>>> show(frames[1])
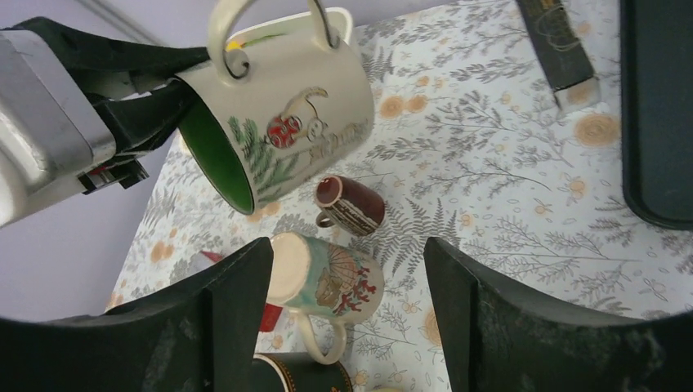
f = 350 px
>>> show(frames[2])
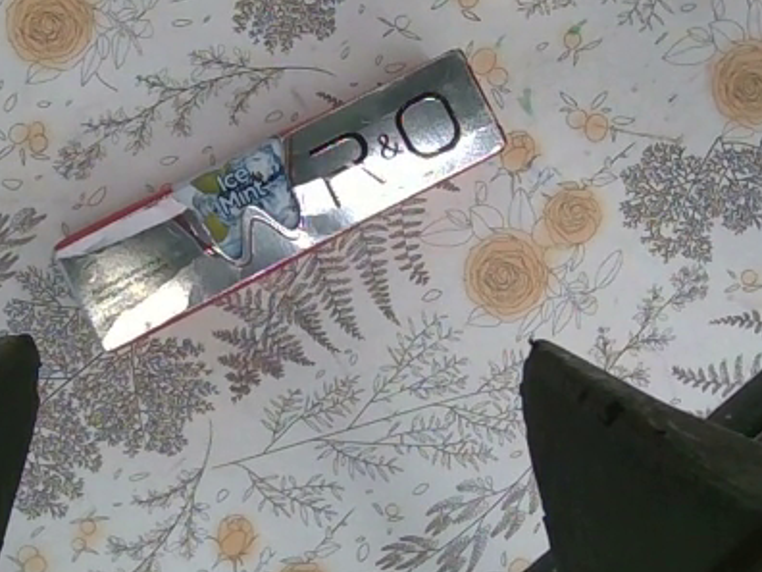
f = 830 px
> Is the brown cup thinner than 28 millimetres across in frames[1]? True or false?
False.
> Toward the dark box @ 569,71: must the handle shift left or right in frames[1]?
Right.
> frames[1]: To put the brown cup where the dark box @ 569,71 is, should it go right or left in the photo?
Right.
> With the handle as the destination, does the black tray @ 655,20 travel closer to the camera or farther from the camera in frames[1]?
Closer.
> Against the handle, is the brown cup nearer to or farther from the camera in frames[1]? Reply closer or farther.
Farther.
